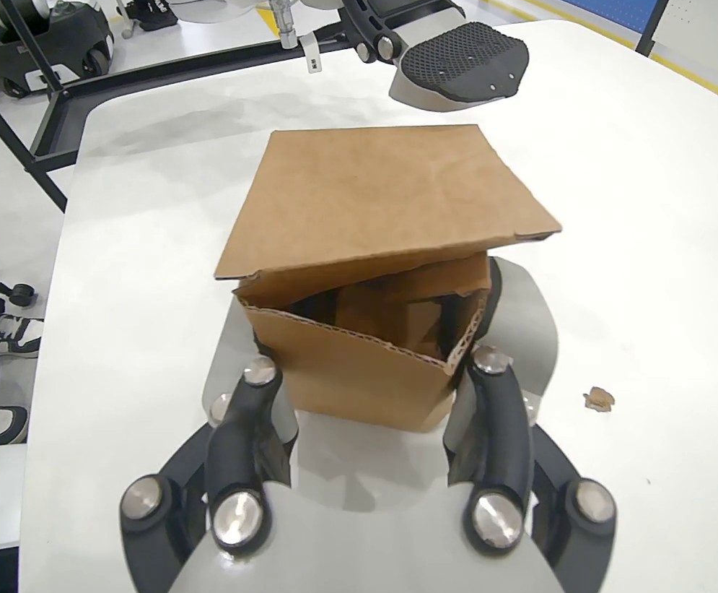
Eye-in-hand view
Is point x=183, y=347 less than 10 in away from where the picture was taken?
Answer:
Yes.
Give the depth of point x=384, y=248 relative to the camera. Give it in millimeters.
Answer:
82 mm.
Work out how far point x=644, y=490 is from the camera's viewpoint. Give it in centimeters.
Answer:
13 cm.
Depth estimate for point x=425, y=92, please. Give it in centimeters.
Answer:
12 cm.
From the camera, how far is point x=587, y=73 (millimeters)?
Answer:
320 mm.
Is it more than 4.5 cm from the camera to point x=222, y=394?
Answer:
Yes.
